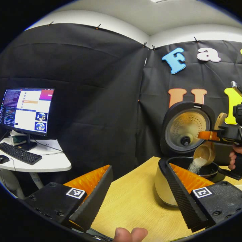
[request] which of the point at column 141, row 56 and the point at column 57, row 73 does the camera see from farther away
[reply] point at column 141, row 56
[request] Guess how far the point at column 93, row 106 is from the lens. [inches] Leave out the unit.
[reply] 31.0
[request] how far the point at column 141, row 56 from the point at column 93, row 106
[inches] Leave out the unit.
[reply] 31.4
